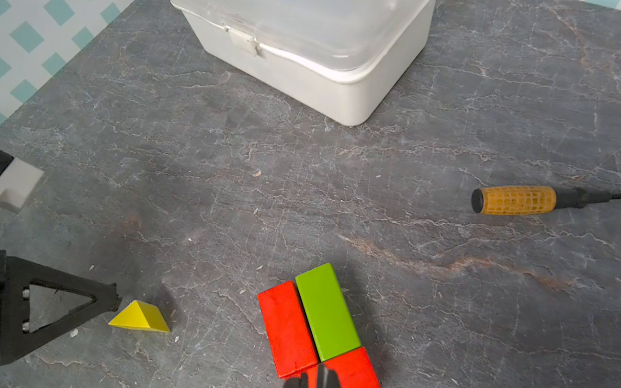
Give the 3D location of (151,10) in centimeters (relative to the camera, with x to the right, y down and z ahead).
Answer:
(-25.2, -26.7, 52.3)

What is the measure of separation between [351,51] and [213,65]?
236mm

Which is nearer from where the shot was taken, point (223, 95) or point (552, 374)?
point (552, 374)

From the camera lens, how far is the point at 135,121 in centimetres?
40.8

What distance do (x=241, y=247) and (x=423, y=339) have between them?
171 mm

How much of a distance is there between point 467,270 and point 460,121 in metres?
0.139

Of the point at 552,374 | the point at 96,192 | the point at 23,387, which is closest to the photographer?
the point at 552,374

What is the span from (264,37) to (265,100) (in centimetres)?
8.1

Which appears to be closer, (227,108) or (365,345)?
(365,345)

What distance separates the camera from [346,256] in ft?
0.911

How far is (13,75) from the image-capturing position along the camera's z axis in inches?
19.06

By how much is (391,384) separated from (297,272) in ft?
0.359

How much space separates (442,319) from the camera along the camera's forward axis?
0.791 ft

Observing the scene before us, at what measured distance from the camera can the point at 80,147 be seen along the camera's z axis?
15.96 inches

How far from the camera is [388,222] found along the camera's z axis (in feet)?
0.937

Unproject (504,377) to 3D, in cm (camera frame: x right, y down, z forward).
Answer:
(13.4, 11.9, 21.8)

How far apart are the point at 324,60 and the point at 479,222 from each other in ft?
0.591

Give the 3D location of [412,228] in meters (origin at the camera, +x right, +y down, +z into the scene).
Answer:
(0.088, 0.028, 0.279)

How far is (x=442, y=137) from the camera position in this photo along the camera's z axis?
1.037 feet

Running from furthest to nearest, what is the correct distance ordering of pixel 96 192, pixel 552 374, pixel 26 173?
1. pixel 96 192
2. pixel 26 173
3. pixel 552 374

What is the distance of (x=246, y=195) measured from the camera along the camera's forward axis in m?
0.325

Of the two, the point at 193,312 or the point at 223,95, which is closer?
the point at 193,312

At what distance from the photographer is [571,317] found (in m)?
0.228
